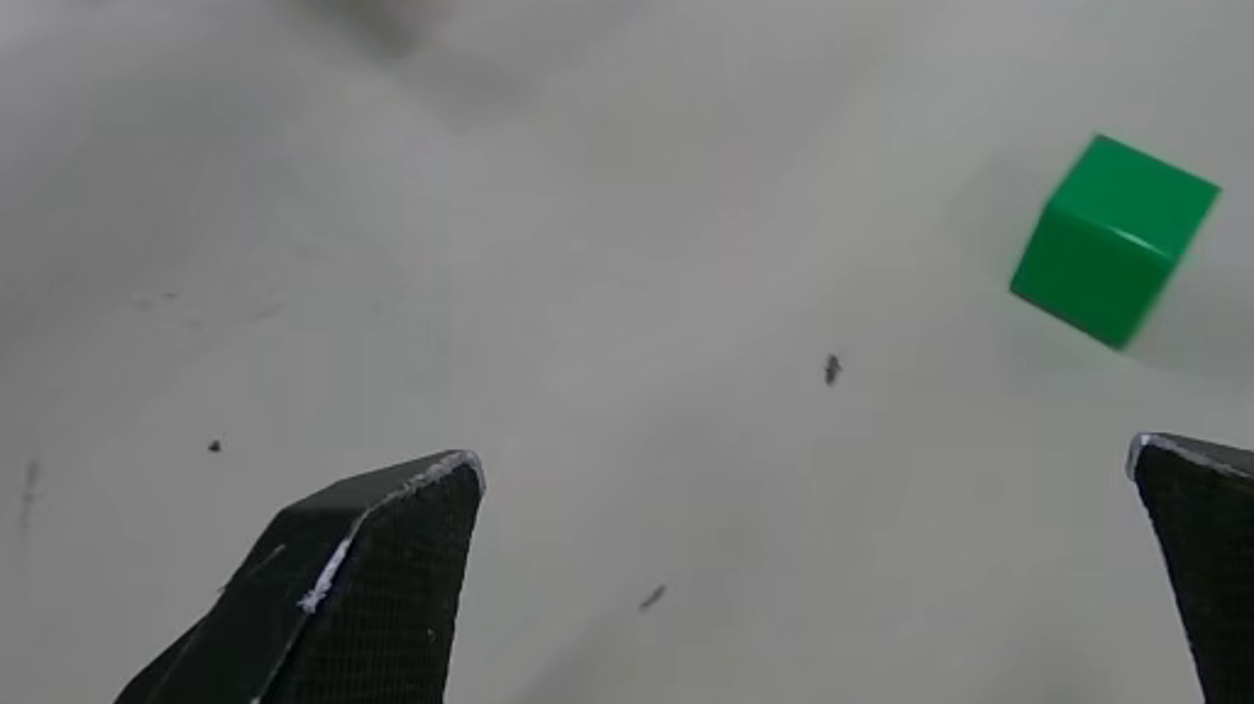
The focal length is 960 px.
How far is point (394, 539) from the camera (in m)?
0.079
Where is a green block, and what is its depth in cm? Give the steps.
Location: (1111, 235)
Opposite edges: (1063, 322), (1154, 160)
Size in pixels = √((1154 − 1063)² + (322 − 160)²) = 186 px
Actual size ≈ 4.0 cm
Depth = focal length × actual size / size in pixels = 960 × 4.0 / 186 = 20.6 cm
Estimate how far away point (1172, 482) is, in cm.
9.6
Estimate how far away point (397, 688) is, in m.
0.078
